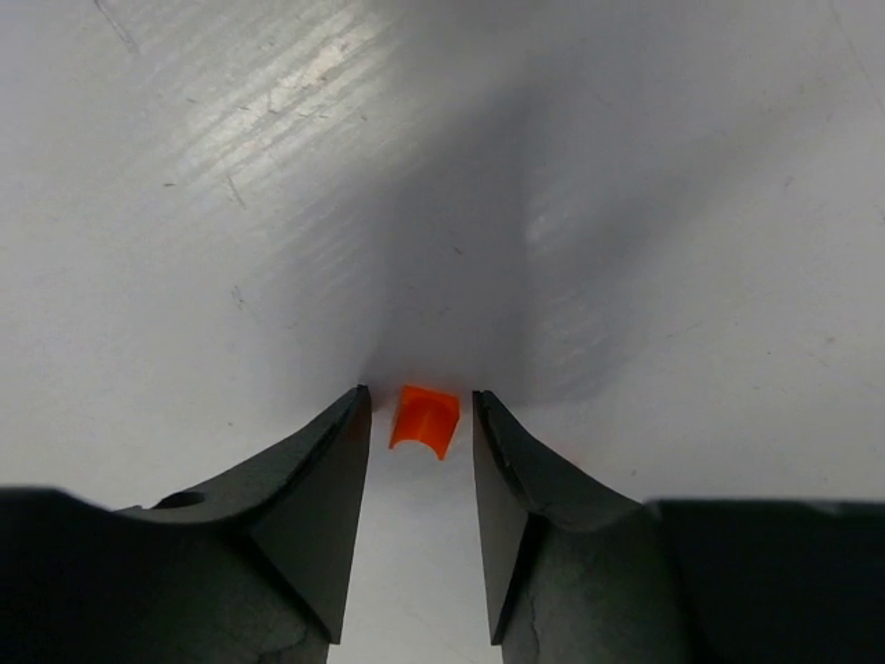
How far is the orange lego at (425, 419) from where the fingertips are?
About 0.6 cm
